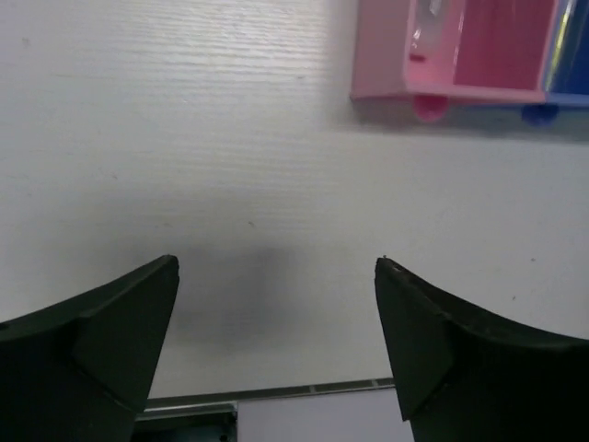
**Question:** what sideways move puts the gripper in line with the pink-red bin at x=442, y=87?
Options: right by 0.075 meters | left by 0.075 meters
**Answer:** right by 0.075 meters

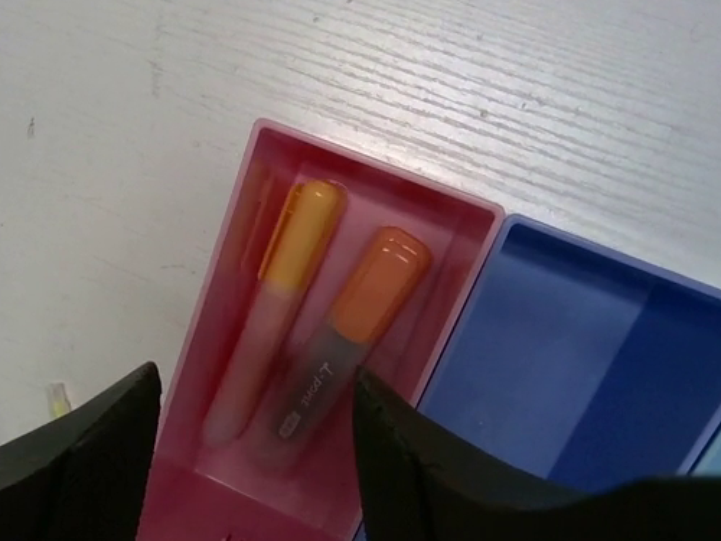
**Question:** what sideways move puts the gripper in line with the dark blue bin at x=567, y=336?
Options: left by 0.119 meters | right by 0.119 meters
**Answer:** right by 0.119 meters

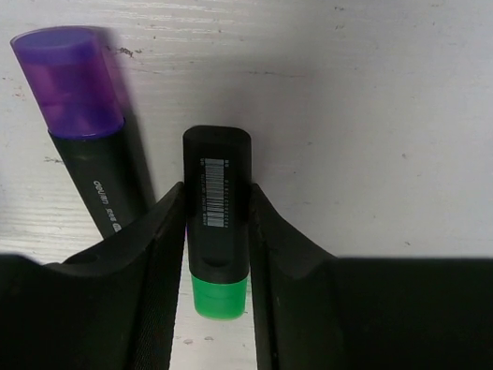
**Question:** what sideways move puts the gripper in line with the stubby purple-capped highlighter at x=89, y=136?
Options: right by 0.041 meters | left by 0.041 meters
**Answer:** left by 0.041 meters

